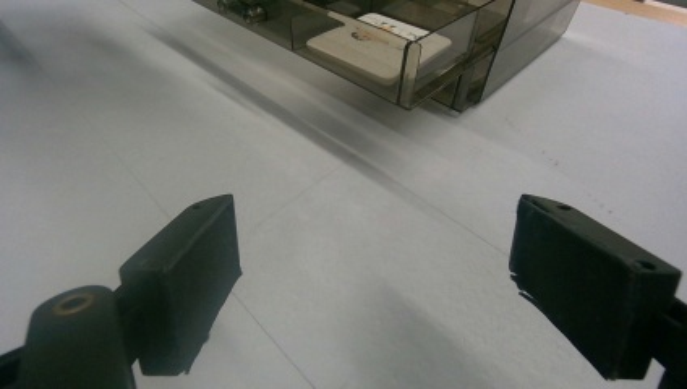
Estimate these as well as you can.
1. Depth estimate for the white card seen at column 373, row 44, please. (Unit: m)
0.153
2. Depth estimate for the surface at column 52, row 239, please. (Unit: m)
0.163
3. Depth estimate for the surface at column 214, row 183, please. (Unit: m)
0.184
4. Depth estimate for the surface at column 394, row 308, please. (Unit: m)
0.141
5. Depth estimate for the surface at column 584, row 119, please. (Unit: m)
0.219
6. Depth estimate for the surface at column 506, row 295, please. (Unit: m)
0.144
